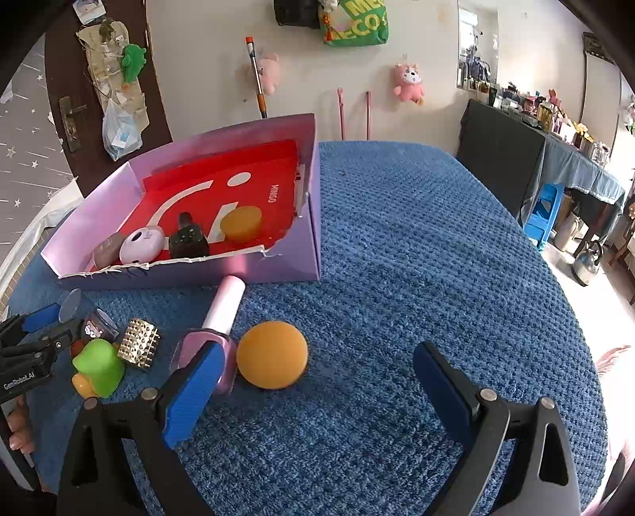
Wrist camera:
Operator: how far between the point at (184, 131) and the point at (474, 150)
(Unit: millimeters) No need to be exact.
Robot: They're about 1735 mm apart.
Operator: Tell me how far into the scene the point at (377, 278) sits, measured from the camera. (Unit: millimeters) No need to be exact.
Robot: The depth is 165 mm.
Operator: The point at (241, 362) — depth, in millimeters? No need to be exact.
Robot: Approximately 117 mm.
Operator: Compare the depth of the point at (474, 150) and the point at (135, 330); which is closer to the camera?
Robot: Should be the point at (135, 330).
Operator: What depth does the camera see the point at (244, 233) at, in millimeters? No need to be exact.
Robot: 186 mm, roughly.
